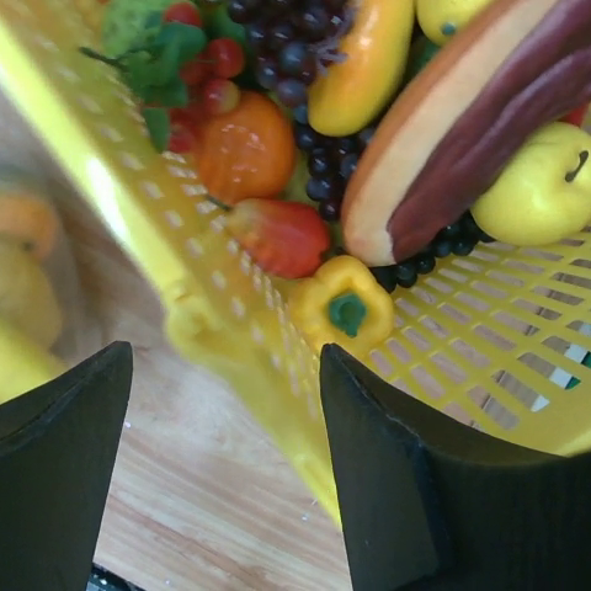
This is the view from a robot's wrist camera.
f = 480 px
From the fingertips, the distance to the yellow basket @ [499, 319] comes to 8.7 in.
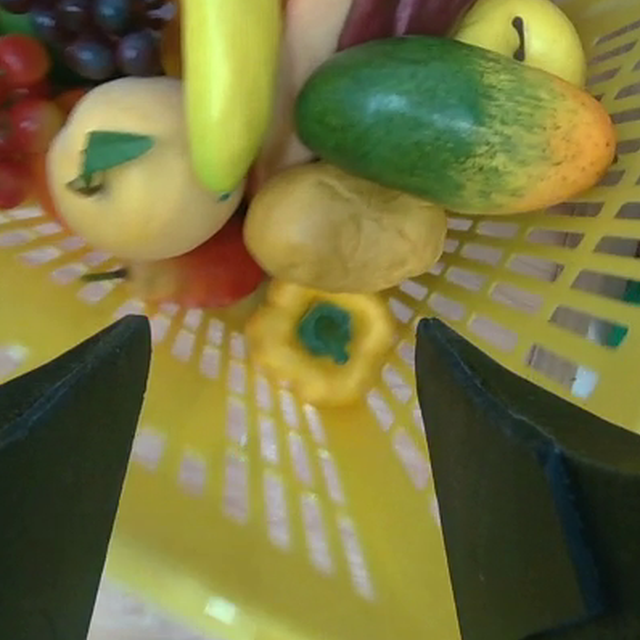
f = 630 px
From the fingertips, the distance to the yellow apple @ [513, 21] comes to 7.8 in.
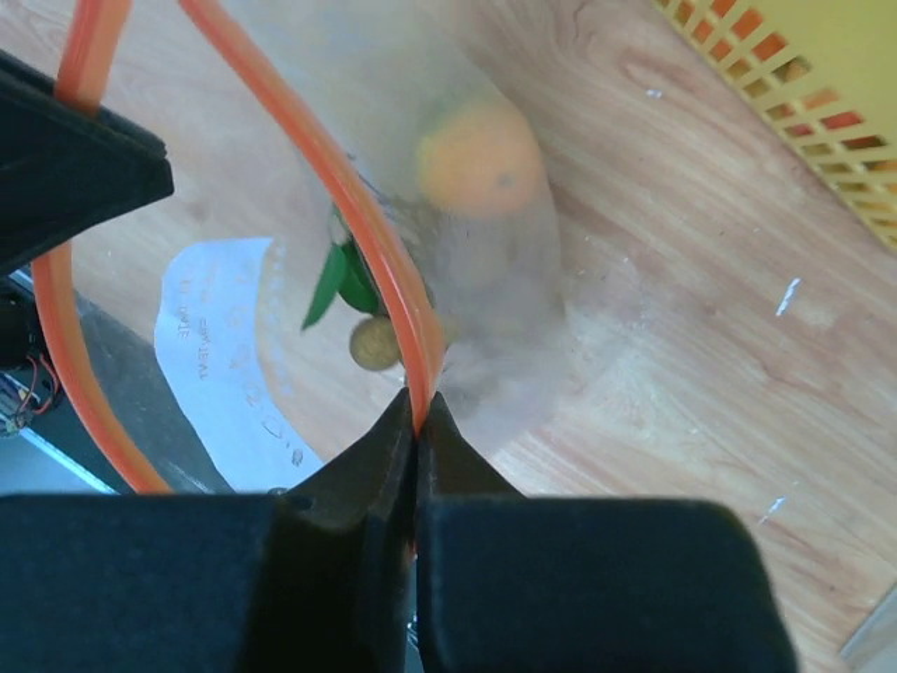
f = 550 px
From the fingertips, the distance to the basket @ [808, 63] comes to 9.1 in.
